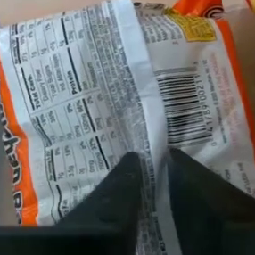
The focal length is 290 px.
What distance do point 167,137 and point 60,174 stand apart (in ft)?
0.131

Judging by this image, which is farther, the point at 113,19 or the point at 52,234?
the point at 113,19

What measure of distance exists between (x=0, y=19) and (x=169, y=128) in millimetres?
119

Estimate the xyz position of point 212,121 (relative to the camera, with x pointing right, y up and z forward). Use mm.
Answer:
(30, 2, 104)

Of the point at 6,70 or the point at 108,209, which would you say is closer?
the point at 108,209

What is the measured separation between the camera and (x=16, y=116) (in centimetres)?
10.6

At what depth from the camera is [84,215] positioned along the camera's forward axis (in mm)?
62

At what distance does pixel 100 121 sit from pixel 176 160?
30mm

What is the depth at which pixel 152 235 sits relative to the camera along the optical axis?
0.099m

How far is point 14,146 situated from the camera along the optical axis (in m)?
0.108

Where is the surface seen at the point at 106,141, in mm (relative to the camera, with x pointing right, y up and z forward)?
(-7, -5, 103)

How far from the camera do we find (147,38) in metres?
0.101

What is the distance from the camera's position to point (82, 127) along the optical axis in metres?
0.103

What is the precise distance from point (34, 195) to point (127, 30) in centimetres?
6.7

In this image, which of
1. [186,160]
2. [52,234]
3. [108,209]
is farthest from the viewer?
[186,160]

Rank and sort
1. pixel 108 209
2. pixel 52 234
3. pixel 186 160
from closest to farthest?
pixel 52 234 < pixel 108 209 < pixel 186 160

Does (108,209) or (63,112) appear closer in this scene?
(108,209)

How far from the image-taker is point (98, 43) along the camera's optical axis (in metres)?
0.102

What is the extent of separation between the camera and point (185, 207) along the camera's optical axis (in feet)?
0.271

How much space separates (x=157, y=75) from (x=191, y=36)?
2.0 centimetres

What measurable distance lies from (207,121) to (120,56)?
0.125 feet

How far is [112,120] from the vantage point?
0.337 ft

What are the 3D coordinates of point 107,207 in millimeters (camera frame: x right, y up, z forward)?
(-4, -18, 65)
